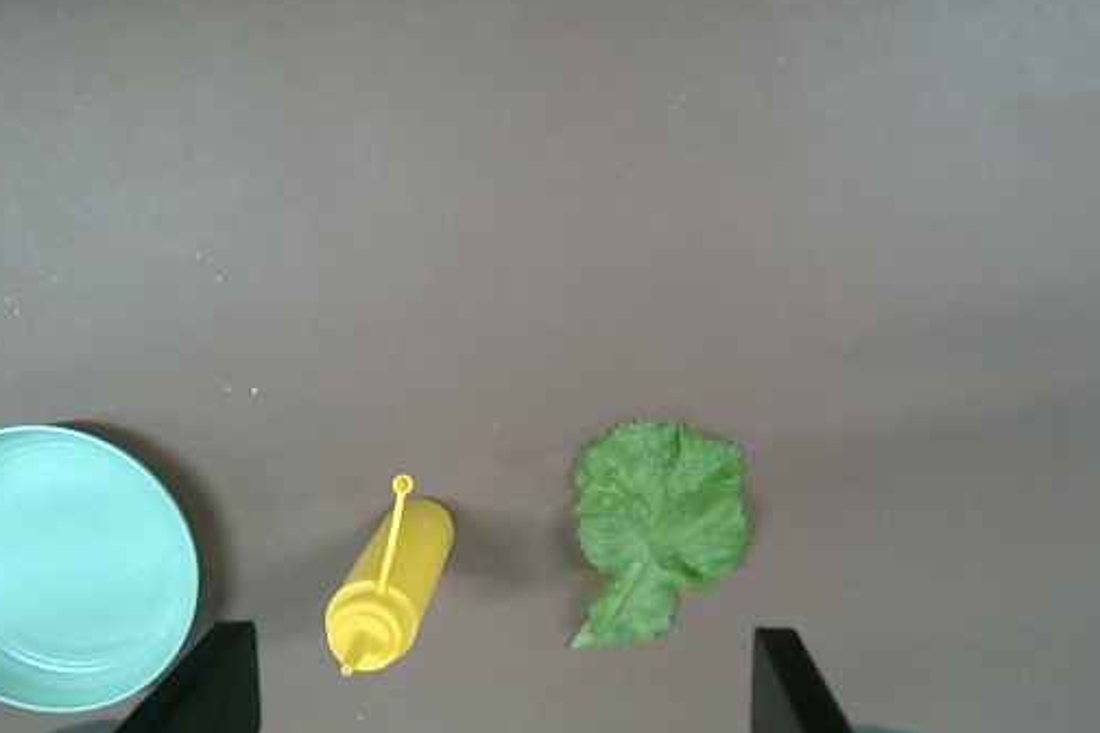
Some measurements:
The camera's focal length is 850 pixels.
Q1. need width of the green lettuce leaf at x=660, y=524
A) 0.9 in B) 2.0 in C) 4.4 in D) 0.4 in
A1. C

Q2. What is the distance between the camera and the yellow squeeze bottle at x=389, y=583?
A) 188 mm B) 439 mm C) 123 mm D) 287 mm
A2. B

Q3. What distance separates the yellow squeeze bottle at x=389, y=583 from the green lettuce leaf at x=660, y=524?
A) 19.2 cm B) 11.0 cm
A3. A

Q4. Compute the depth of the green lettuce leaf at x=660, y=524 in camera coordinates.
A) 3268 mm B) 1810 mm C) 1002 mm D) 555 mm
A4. D

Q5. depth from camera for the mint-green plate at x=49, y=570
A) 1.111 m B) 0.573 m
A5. B

